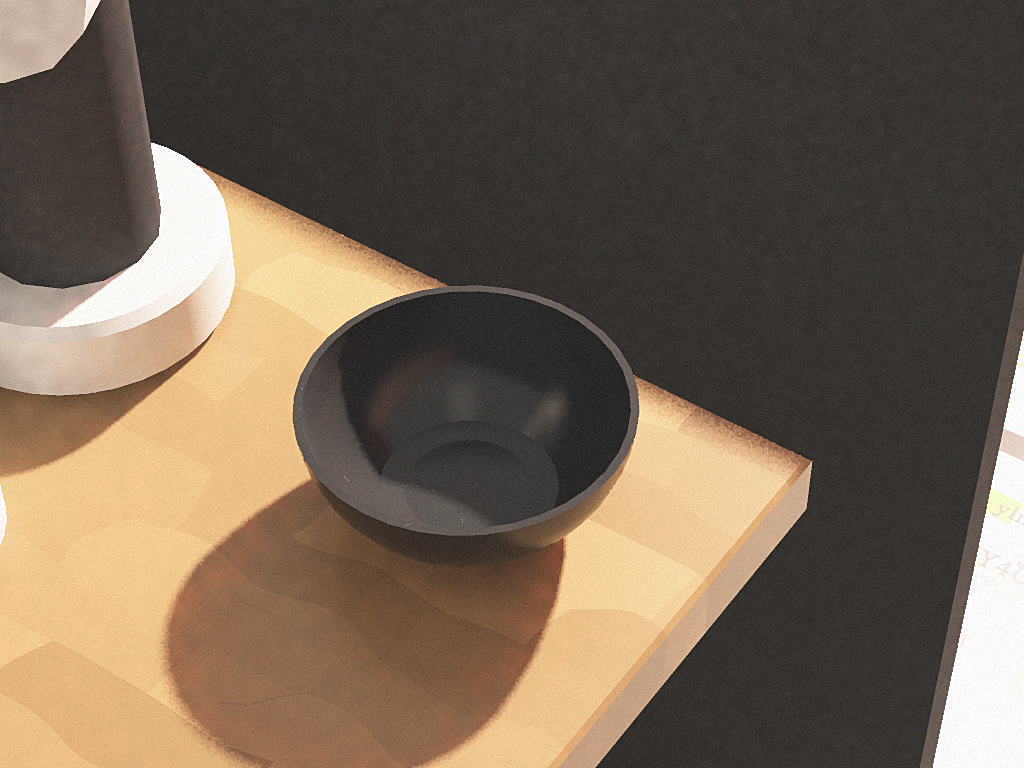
Measured point to point, the spot at pixel (897,599) and the bowl near (466,423) are 34 centimetres apart.
Measured point to point, the spot at pixel (153,701) and the spot at pixel (2,284) are 18 centimetres apart.
Measured point to point, the spot at pixel (831,213) and the spot at pixel (766,240) are 4 centimetres apart.
Measured point to point, the spot at pixel (156,211) and the spot at pixel (168,134) are 38 centimetres apart.
The distance from the camera to the bowl near (466,423) is 83 centimetres.
Judging by eye, the spot at pixel (831,213) is 96 centimetres from the camera.
